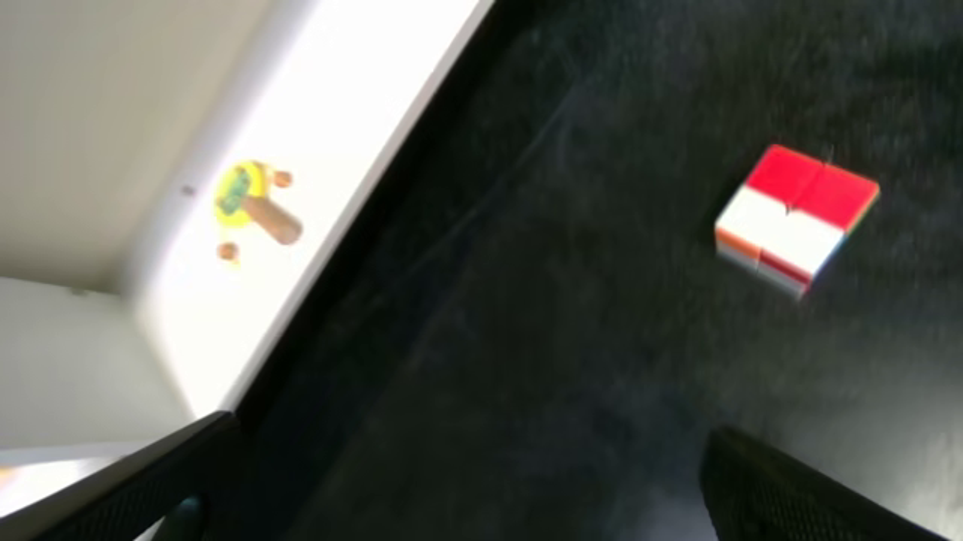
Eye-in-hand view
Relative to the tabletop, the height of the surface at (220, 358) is 3.4 inches.
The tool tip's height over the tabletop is 8.7 inches.
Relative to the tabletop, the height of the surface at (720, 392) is 0.0 inches.
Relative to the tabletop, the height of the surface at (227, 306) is 3.4 inches.
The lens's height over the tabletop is 12.3 inches.
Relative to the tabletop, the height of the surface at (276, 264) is 3.4 inches.
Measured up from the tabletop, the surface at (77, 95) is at 6.9 inches.
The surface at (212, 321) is 3.4 inches above the tabletop.
